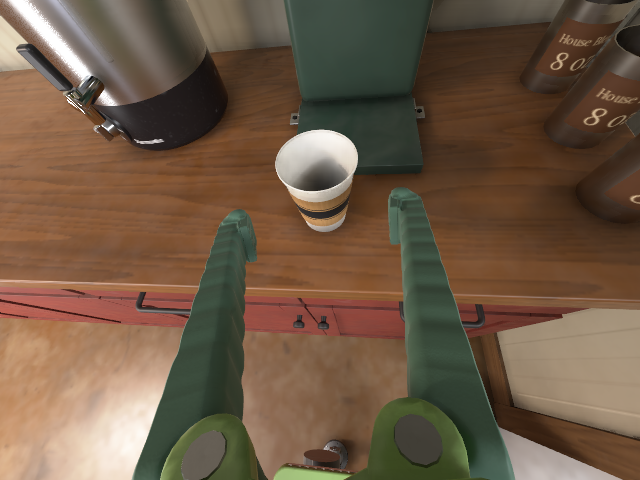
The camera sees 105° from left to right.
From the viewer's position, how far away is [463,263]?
0.31m

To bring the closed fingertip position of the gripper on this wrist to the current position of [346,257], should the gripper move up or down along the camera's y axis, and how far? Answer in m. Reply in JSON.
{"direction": "down", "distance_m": 0.043}

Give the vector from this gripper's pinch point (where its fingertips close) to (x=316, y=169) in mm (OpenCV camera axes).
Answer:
(-5, -75, 98)

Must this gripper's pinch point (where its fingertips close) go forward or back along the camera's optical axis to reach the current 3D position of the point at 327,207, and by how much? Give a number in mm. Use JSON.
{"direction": "forward", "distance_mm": 50}

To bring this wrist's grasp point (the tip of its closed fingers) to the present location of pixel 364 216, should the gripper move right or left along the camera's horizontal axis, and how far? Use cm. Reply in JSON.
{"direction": "right", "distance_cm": 6.5}

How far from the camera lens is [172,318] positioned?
829 mm

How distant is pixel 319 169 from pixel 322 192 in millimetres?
96

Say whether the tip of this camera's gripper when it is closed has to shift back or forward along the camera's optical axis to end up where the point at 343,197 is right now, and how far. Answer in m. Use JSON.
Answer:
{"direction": "forward", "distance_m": 0.049}

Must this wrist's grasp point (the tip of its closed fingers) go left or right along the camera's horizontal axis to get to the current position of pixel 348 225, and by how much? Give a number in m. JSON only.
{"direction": "right", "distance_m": 0.041}

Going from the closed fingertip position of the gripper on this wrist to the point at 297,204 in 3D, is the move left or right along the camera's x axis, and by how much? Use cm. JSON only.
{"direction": "left", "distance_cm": 2.7}

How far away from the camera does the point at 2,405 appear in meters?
1.15

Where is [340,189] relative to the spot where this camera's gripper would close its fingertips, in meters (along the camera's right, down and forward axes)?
(0.022, -0.034, 0.029)

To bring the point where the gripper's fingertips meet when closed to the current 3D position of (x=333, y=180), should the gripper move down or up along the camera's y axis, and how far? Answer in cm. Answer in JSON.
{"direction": "up", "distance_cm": 6.3}

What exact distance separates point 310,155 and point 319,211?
0.253 ft

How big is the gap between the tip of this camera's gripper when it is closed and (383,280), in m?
0.13

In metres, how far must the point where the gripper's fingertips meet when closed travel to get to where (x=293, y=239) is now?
0.13

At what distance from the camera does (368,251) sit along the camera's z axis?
33.3cm

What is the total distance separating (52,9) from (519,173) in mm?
626

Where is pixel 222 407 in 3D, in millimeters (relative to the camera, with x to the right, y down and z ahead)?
(-28, 47, 70)

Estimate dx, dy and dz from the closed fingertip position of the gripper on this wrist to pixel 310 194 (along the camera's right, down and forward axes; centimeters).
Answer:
(-1.0, -2.8, 2.3)
